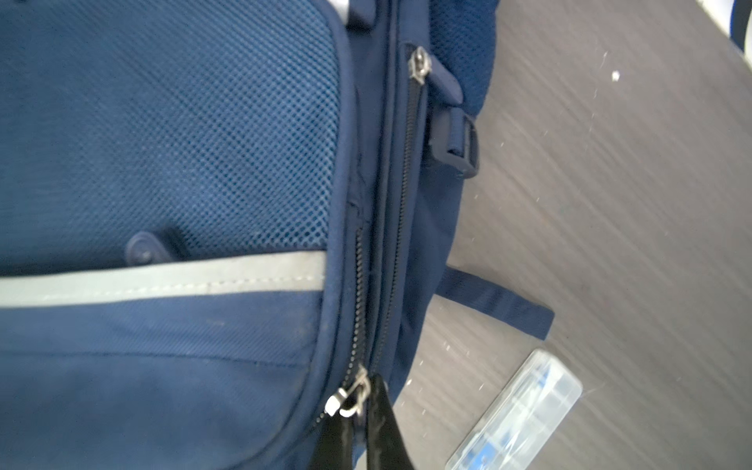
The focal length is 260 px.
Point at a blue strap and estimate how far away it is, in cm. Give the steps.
Position in the image: (463, 288)
Edges: (490, 315), (502, 287)
Size in the image = sqrt((502 - 490)**2 + (315 - 287)**2) = 30 px
True size ~ 2.4 cm
Distance from the camera = focal length * true size / size in the image = 260 * 2.4 / 30 = 20.8 cm
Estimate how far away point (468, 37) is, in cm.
13.7
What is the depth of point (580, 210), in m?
0.22
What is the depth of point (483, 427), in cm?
21.5
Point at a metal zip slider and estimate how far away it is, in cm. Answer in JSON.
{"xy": [361, 385], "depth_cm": 8.2}
